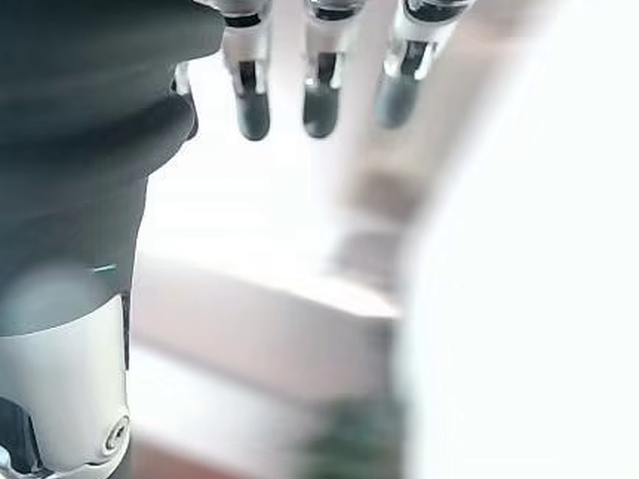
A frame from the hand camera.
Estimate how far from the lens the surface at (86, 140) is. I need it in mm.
54

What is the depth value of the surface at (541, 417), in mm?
732

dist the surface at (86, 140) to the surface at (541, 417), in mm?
810

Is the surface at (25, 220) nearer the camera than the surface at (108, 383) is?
Yep

